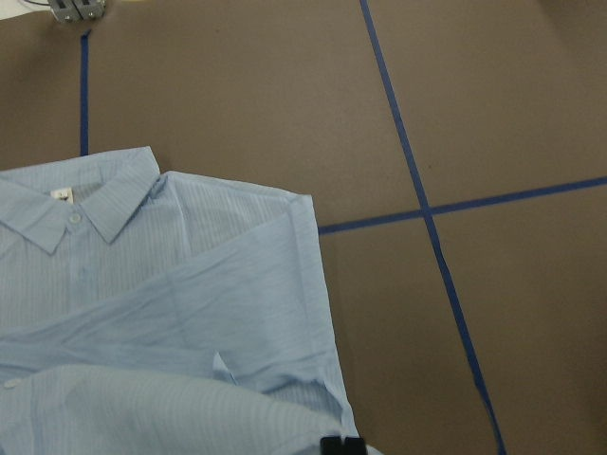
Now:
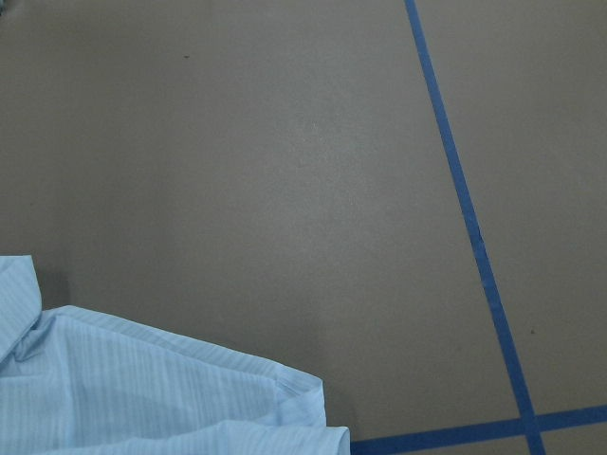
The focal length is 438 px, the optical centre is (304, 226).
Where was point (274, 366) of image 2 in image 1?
[285, 192]
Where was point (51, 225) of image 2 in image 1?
[155, 132]
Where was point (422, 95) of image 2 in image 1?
[366, 39]
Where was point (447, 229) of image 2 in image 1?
[381, 116]
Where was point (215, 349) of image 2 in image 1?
[253, 186]
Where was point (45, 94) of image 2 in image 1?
[138, 61]
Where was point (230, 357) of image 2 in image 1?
[261, 189]
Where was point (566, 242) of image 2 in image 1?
[454, 117]
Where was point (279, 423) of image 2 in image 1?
[289, 216]
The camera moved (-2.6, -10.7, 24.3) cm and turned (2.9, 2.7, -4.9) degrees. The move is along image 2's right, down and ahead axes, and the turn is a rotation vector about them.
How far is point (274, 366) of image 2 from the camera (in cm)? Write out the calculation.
Same point in image 1: (285, 192)
Lens distortion: small
With the camera's turn undone = (285, 192) rotated by (-2.9, -2.7, 4.9) degrees = (266, 212)
Shift in y = 212 - 366 = -154 px
Pixels from centre = 212 - 226 = -14 px
Depth = (focal length * move down - pixels from centre * move ahead) / shift = (438 * (-10.7) - (-14) * 24.3) / (-154) = (-4686.6 - (-340.2)) / (-154) = -4346.4 / (-154) = 28.2 cm
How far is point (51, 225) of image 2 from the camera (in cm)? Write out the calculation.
Same point in image 1: (155, 132)
Lens distortion: small
With the camera's turn undone = (155, 132) rotated by (-2.9, -2.7, 4.9) degrees = (141, 140)
Shift in x = 141 - 51 = 90 px
Pixels from centre = 141 - 304 = -163 px
Depth = (focal length * move right - pixels from centre * move ahead) / shift = (438 * (-2.6) - (-163) * 24.3) / 90 = (-1138.8 - (-3960.9)) / 90 = 2822.1 / 90 = 31.4 cm
